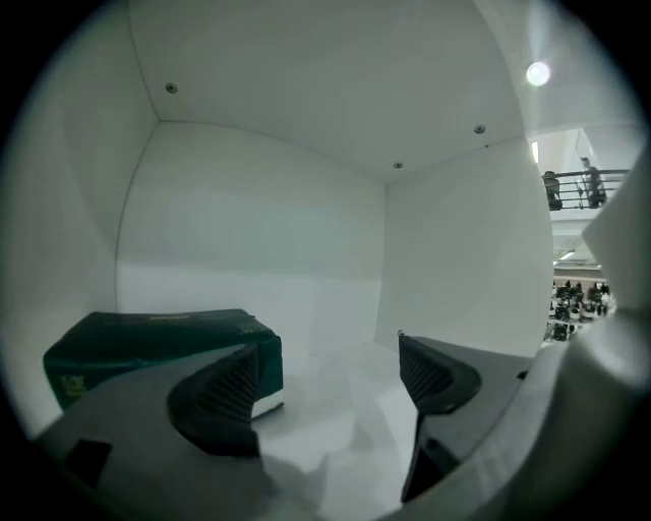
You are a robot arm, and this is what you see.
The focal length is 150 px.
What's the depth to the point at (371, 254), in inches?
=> The depth is 9.9 in.
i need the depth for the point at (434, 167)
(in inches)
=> 7.1 in from the camera.
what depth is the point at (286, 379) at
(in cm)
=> 16.2 cm or so.
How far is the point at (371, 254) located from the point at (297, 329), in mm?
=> My estimate is 163 mm.
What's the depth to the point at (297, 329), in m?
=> Around 0.191 m.
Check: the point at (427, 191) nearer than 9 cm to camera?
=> nope
